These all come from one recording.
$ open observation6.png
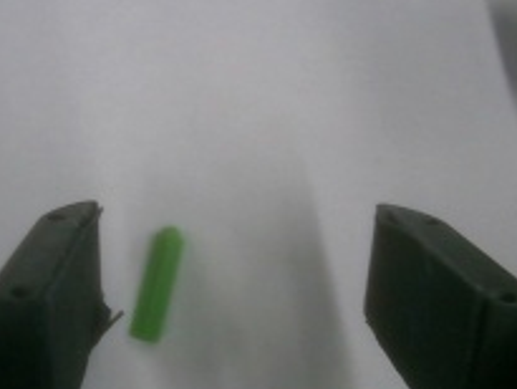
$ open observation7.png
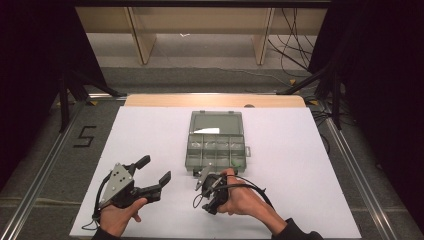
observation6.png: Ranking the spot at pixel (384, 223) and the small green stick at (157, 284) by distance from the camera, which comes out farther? small green stick at (157, 284)
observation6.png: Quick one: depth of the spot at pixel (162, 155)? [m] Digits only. 0.126
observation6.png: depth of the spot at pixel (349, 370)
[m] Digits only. 0.126
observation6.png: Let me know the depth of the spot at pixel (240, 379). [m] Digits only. 0.123
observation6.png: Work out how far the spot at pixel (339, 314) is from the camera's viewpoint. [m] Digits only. 0.127
